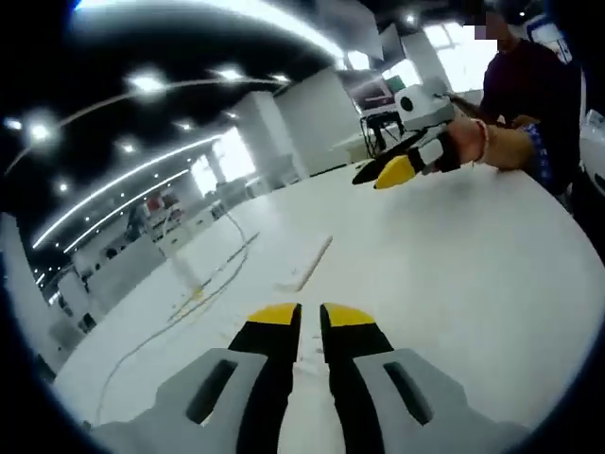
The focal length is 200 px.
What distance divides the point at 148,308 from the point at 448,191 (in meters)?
0.680

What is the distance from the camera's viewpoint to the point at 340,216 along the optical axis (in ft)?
1.200

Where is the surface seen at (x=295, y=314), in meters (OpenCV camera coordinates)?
(-0.008, 0.049, 0.101)

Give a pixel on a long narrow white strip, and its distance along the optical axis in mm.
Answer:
(317, 258), 267 mm

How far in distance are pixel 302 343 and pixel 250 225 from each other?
53.9 cm

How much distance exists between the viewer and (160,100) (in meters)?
2.145

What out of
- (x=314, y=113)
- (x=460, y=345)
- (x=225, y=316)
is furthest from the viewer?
(x=314, y=113)

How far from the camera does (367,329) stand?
3.20 inches

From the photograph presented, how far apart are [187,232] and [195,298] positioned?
97.06 inches

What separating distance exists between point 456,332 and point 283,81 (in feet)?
16.980

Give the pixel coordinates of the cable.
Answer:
[203, 284]

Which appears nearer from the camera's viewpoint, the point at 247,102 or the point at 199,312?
the point at 199,312

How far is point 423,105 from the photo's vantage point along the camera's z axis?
0.637 feet

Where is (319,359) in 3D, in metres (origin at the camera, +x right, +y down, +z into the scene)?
(0.008, 0.101, 0.127)

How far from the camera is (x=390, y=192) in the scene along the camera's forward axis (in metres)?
0.358

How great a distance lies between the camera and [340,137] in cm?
441.0

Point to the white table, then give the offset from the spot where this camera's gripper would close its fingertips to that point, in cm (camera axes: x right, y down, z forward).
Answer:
[453, 284], offset (11.9, -0.2, 0.3)

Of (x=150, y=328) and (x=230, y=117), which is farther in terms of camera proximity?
(x=230, y=117)

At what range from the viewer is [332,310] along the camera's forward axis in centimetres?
10.1

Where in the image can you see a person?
(529,86)

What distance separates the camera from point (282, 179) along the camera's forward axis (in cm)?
424.2
